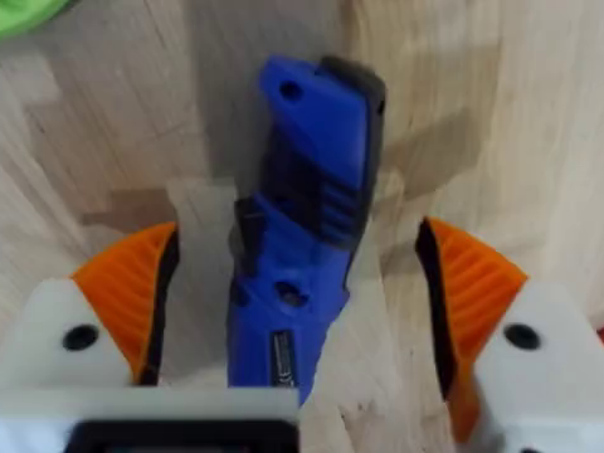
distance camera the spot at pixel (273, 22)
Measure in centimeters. 16.0 centimeters
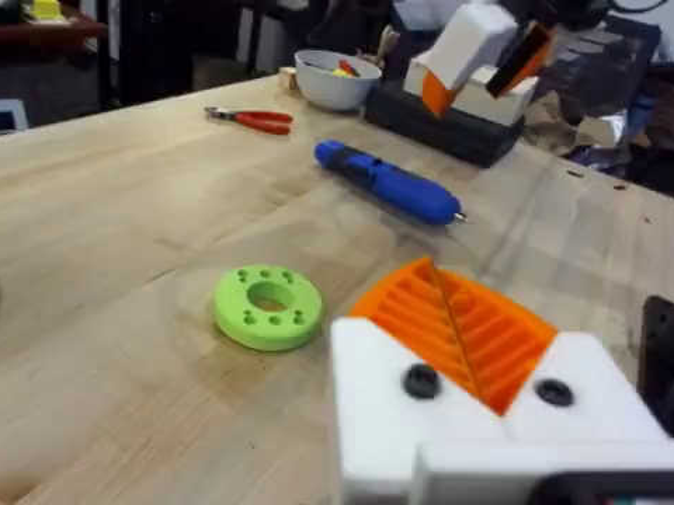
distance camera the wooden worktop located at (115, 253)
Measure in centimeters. 44.8 centimeters
